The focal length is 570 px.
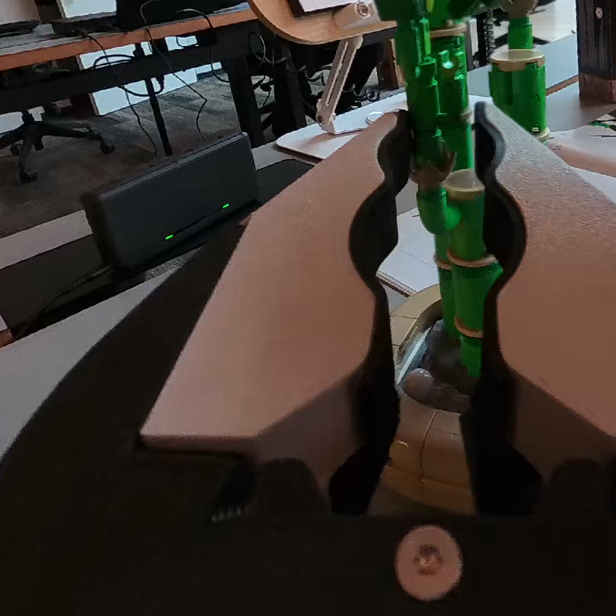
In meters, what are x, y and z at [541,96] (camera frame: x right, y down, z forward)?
(0.067, -0.061, 0.147)

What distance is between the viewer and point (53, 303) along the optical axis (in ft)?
1.374

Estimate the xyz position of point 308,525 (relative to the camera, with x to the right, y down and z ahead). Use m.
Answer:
(0.001, 0.019, 0.061)

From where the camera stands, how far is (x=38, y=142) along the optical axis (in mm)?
3450

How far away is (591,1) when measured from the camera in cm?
48.6

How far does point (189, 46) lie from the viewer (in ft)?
5.315

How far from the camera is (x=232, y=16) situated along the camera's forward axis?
61.16 inches

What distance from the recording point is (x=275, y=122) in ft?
8.876

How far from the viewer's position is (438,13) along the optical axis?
0.371 feet

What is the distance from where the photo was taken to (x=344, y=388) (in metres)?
0.075

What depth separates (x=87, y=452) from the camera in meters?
0.076
